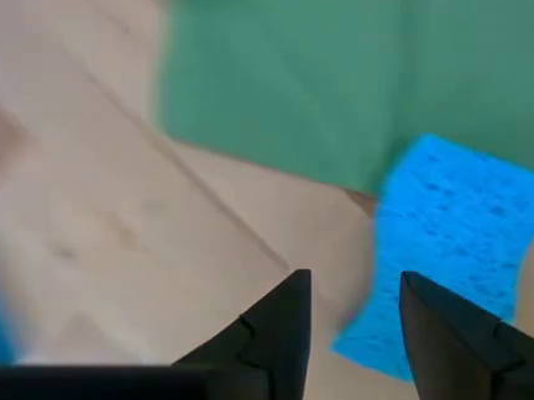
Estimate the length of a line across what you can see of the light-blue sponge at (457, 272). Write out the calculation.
Real size ≈ 6.2 cm
Endpoints: (376, 241), (515, 295)
Size in pixels = √((515 - 376)² + (295 - 241)²) = 149 px
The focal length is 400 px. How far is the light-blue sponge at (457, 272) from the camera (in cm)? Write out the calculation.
Depth = focal length · real size / size in pixels = 400 · 6.2 / 149 = 16.6 cm
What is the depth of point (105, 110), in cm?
18.7
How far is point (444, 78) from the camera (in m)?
0.170
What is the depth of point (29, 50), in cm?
18.5
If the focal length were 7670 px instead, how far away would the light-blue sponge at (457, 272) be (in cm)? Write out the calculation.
Depth = focal length · real size / size in pixels = 7670 · 6.2 / 149 = 319.2 cm
